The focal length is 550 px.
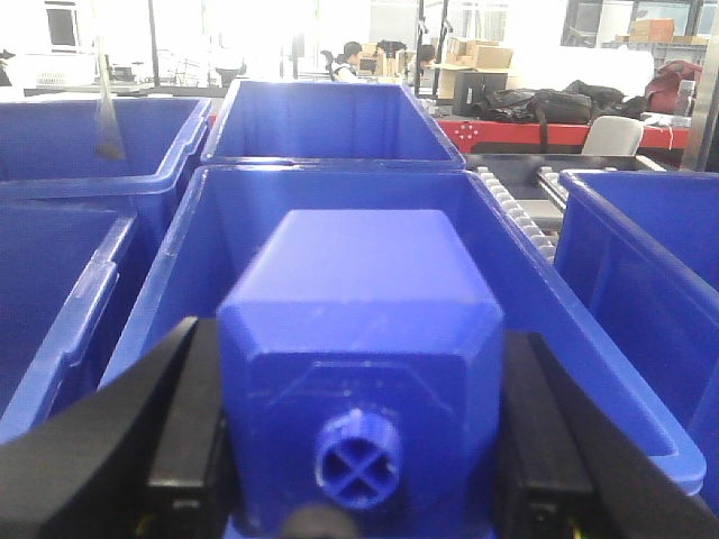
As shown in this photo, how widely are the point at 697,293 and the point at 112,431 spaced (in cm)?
51.3

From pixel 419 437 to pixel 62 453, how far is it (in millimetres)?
47

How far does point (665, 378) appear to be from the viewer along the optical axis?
1.708 ft

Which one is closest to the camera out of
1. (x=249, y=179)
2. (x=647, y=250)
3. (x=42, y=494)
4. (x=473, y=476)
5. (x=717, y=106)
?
(x=42, y=494)

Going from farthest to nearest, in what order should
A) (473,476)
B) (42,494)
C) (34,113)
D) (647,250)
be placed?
1. (34,113)
2. (647,250)
3. (473,476)
4. (42,494)

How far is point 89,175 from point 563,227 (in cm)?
69.4

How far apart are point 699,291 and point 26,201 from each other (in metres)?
0.62

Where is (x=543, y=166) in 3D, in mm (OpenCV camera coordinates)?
(441, -176, 1247)

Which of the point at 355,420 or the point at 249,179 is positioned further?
the point at 249,179

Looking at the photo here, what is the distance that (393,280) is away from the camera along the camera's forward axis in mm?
91

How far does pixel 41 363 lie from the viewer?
360 millimetres

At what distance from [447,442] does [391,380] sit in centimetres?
1.4

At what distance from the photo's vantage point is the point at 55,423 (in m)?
0.08

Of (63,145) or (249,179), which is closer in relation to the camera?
(249,179)

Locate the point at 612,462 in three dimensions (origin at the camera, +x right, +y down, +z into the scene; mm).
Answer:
(36, 30, 77)

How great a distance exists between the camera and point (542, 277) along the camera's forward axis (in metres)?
0.49

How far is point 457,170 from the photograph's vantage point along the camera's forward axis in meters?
0.70

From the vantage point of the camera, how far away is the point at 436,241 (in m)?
0.11

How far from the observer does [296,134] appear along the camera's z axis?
1098 mm

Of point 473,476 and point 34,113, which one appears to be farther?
point 34,113

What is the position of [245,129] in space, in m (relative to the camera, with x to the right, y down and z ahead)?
(-0.187, -0.215, 1.033)

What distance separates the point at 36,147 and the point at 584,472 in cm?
94.0

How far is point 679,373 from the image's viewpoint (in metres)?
0.50
